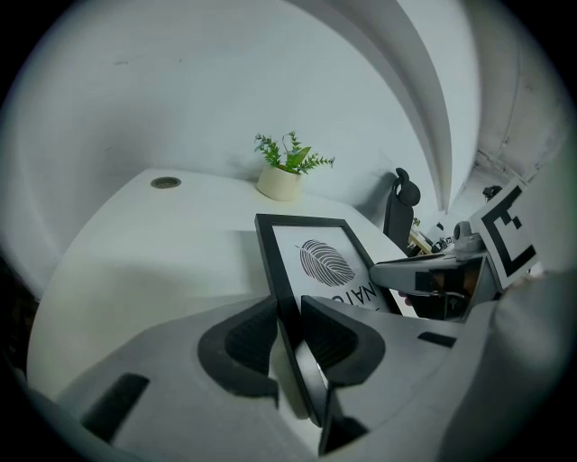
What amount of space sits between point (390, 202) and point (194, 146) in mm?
782

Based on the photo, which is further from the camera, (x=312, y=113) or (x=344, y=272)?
(x=312, y=113)

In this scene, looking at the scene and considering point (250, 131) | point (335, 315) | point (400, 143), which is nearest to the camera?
point (335, 315)

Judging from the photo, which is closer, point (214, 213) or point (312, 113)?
point (214, 213)

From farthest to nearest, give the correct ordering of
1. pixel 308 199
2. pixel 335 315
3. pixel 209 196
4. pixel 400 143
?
pixel 400 143 > pixel 308 199 > pixel 209 196 > pixel 335 315

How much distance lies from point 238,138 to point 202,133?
98mm

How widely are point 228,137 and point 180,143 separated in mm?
130

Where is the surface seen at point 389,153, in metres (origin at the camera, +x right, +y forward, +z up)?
(0.538, 0.572, 0.404)

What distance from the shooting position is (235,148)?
1.103ft

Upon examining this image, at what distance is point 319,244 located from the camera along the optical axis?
0.500ft

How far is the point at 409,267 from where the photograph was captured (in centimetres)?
10.2

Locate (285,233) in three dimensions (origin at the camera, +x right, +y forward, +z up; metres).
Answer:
(-0.004, 0.147, -0.004)

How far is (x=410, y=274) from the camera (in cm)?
10.0

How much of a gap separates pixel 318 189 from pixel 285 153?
10.28 inches

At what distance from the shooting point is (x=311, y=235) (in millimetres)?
155

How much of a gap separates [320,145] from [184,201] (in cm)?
44.4

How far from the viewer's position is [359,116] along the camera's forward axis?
15.43 inches

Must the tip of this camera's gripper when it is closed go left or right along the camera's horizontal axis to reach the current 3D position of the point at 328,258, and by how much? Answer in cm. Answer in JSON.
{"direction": "right", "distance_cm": 3.6}

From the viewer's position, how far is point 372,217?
2.954 feet

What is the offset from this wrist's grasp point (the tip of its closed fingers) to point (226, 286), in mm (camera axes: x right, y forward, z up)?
(-74, 21, -8)

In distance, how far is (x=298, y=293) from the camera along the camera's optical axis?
4.61 inches

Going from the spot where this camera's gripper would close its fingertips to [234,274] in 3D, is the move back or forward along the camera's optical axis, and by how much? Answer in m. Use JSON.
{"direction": "forward", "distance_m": 0.036}

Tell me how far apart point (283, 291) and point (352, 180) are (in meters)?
0.642

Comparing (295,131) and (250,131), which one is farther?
(295,131)

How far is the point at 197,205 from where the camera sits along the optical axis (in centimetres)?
21.8

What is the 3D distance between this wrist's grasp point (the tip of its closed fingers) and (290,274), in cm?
1.9

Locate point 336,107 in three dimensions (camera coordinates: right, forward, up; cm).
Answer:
(15.9, 35.0, 40.6)
